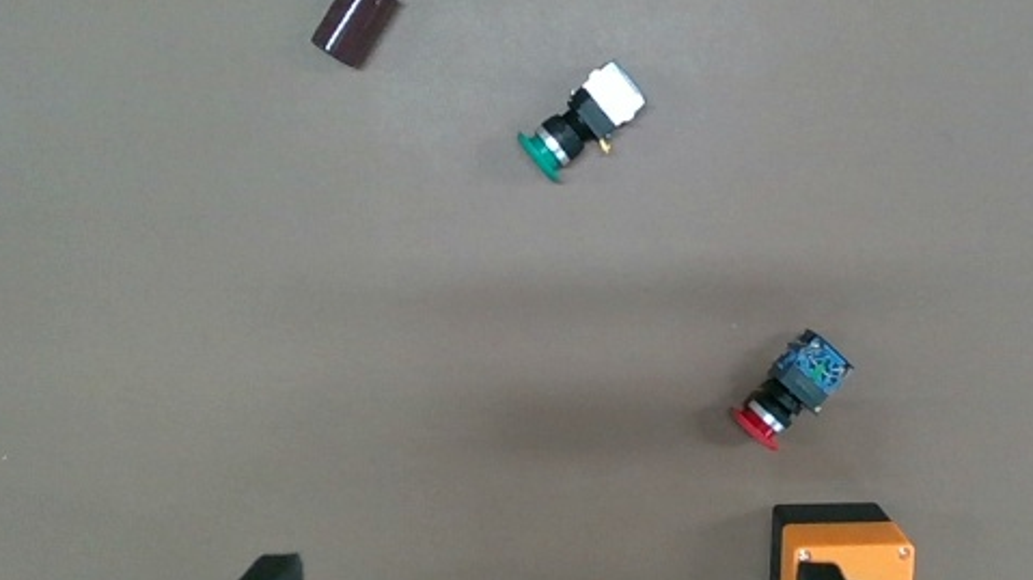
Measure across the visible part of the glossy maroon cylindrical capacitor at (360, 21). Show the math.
True span: about 3.0 cm
Opposite edges: (333, 5), (379, 32)
Span in the image = sqrt((379 - 333)^2 + (32 - 5)^2) = 53 px
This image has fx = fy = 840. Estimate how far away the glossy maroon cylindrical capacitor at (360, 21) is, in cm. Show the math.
Distance from the camera = focal length * true span / span in the image = 840 * 3.0 / 53 = 47.5 cm
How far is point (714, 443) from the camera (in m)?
0.57
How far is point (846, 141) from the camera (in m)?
0.54
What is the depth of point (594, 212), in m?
0.55
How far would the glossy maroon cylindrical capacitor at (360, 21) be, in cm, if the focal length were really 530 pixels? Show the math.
Distance from the camera = focal length * true span / span in the image = 530 * 3.0 / 53 = 30.0 cm
